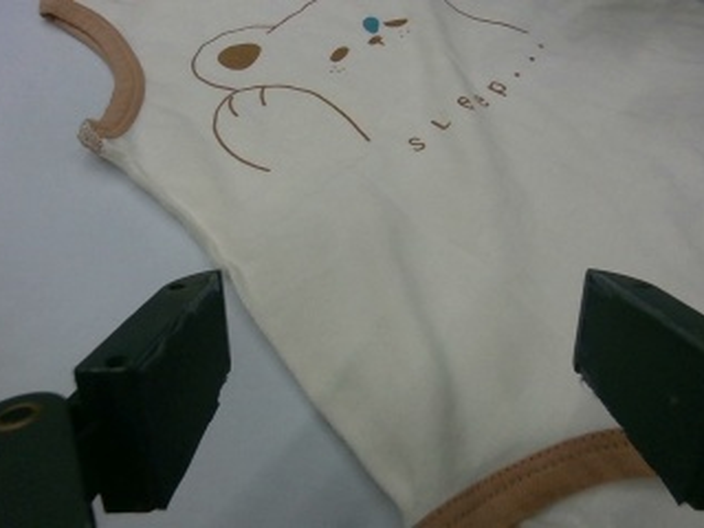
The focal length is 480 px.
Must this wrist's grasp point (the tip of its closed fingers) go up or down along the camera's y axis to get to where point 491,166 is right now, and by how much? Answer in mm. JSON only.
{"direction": "up", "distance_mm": 46}

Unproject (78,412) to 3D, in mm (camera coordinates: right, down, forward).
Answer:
(-37, 20, 64)

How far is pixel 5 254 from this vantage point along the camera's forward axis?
6.80 inches

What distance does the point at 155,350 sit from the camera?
68 millimetres

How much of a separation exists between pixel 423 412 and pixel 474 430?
0.047ft

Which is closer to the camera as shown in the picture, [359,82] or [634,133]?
[634,133]

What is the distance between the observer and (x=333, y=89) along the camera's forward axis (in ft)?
0.730

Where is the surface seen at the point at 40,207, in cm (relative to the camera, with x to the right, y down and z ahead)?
(-12.0, -2.2, 18.6)

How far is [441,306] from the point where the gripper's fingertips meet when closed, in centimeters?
4.1

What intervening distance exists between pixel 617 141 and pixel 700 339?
0.154 meters

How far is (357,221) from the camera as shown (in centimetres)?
17.4

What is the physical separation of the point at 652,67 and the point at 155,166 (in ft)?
0.767

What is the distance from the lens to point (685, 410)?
0.219ft

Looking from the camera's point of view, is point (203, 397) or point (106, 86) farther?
point (106, 86)

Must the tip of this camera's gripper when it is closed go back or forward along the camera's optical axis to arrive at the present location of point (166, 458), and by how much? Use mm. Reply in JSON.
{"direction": "back", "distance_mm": 44}

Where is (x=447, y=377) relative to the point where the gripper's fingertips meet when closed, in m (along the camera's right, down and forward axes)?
(0.015, 0.025, 0.024)

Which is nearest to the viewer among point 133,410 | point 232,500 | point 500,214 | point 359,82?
point 133,410

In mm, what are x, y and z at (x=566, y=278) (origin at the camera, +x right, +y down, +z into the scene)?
(71, 5, 155)

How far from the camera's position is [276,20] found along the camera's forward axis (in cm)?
26.2

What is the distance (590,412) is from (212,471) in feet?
0.338

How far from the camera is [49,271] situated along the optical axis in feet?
0.548

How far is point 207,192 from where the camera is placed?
0.610 feet

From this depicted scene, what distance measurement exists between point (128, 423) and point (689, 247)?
0.178 metres

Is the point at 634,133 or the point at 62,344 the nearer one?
the point at 62,344

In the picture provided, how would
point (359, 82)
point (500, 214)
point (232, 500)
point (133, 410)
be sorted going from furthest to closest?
point (359, 82), point (500, 214), point (232, 500), point (133, 410)

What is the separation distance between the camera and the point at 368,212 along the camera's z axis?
17.6 cm

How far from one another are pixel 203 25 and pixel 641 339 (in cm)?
26.8
